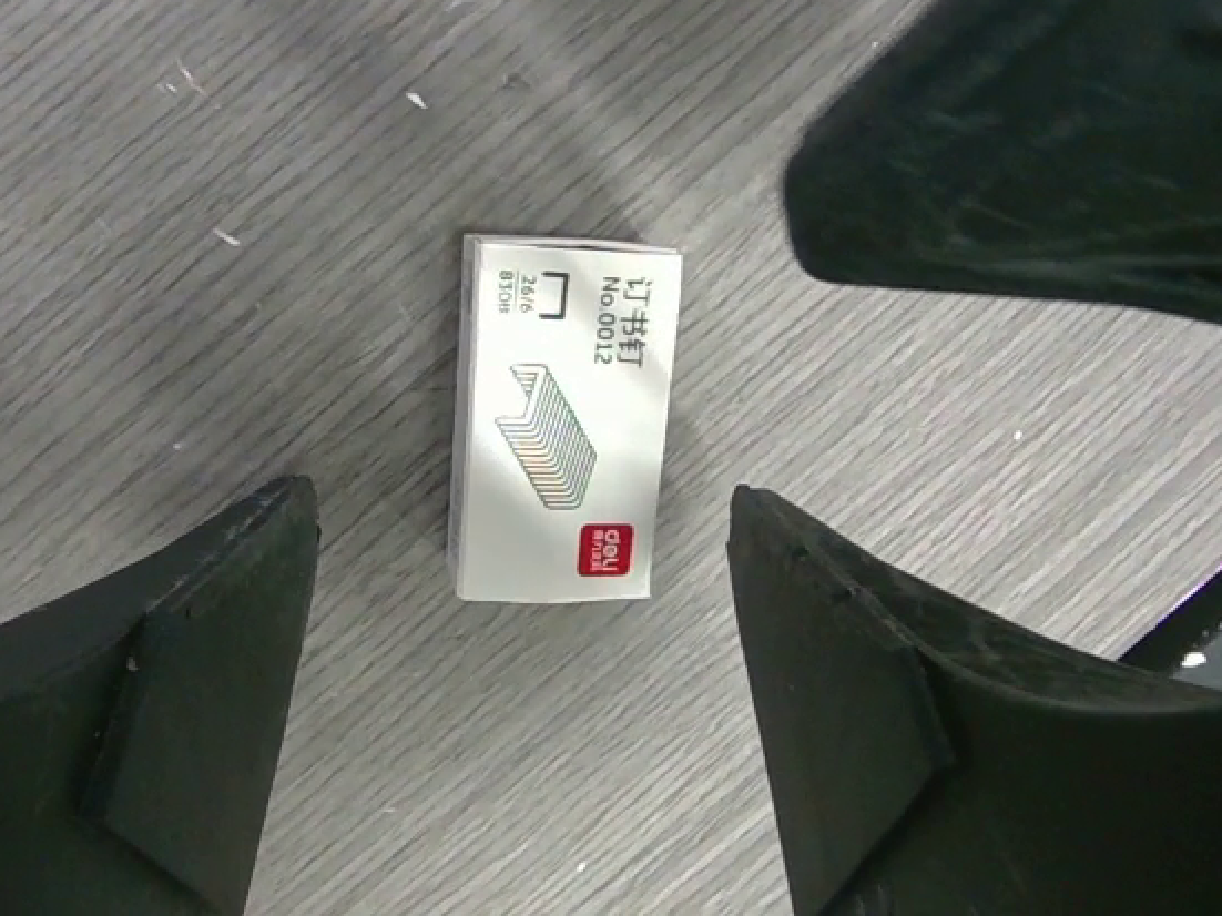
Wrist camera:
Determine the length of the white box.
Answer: 5.5 cm
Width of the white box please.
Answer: 3.2 cm
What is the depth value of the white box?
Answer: 13.8 cm
